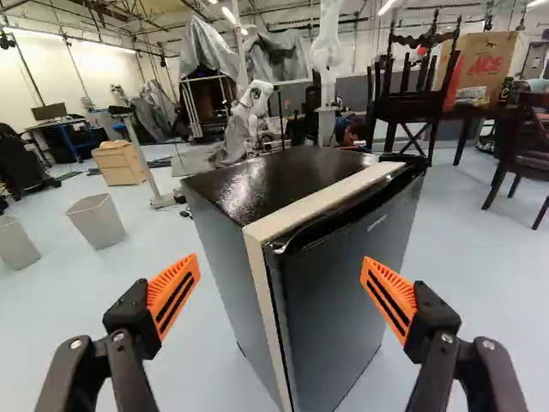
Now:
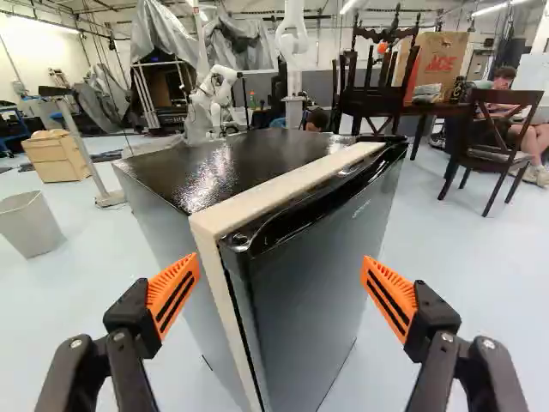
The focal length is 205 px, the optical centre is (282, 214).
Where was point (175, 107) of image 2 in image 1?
[216, 117]
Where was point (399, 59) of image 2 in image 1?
[439, 61]
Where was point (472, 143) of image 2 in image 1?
[520, 150]
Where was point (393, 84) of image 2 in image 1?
[432, 88]
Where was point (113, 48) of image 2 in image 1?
[164, 65]
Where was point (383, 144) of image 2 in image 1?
[404, 164]
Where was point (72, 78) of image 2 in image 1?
[130, 93]
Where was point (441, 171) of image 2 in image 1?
[488, 177]
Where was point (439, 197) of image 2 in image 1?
[483, 207]
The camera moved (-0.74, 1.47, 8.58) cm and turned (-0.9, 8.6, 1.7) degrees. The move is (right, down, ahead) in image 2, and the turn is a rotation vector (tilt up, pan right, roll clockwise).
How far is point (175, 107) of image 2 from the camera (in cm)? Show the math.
Same point in image 1: (216, 117)
Lens distortion: small
Corrected for the turn = (216, 117) rotated by (0.9, -8.6, -1.7) degrees = (176, 109)
Shift in y = 109 - 107 = 2 px, too small to triangulate
Depth ~ 478.2 cm
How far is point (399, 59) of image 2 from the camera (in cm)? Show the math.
Same point in image 1: (439, 61)
Lens distortion: small
Corrected for the turn = (439, 61) rotated by (0.9, -8.6, -1.7) degrees = (392, 67)
Shift in y = 67 - 59 = 8 px, too small to triangulate
Depth ~ 207.6 cm
